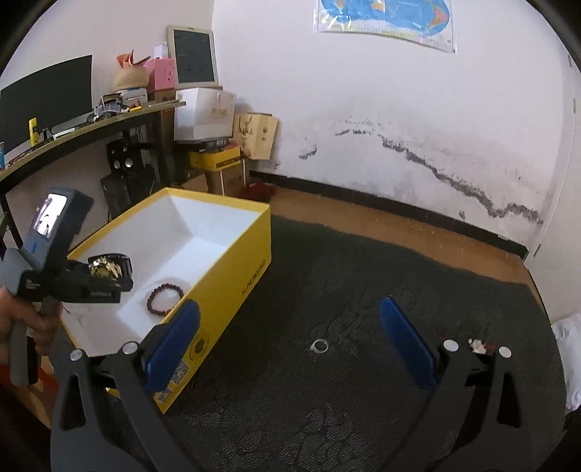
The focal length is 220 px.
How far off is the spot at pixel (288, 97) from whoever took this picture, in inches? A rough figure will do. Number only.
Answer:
54
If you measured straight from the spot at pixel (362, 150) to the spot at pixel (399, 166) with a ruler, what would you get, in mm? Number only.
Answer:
274
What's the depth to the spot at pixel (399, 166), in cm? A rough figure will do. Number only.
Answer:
132
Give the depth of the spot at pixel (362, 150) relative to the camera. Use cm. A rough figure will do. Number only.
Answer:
138
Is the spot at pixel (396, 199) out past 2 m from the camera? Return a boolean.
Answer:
false
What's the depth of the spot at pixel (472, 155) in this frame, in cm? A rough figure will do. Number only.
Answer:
103
